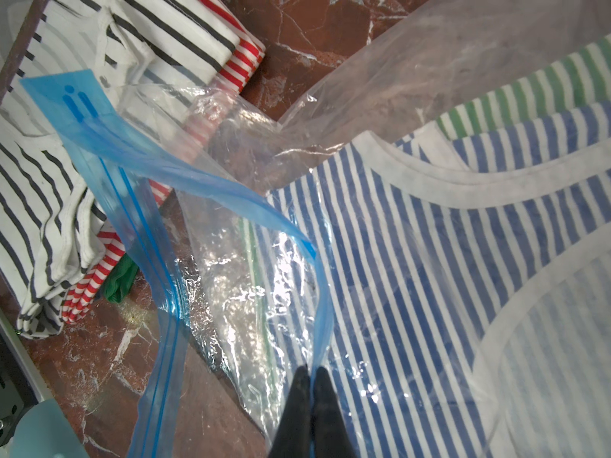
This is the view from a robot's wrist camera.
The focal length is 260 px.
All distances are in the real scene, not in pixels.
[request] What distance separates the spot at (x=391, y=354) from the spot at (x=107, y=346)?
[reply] approx 281 mm
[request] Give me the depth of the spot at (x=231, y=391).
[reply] That's 219 mm.
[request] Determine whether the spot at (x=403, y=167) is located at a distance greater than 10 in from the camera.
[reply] No
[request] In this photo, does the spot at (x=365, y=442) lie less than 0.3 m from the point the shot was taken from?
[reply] Yes
